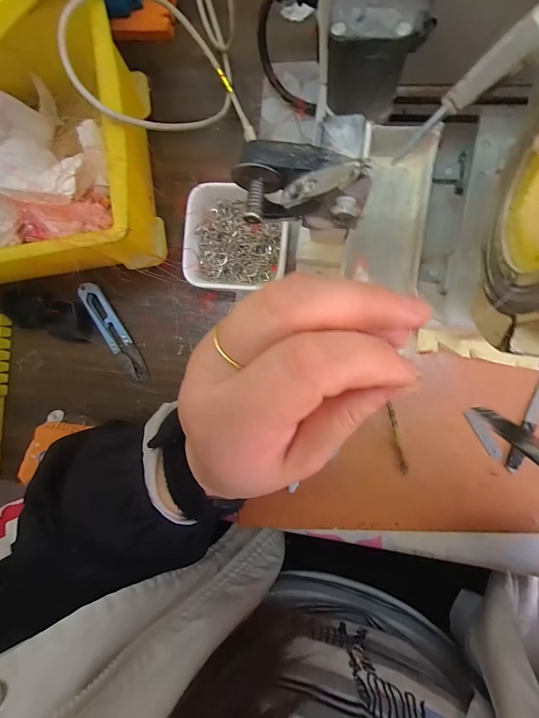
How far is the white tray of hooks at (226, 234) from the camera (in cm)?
26.1
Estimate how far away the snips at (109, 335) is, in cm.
29.5
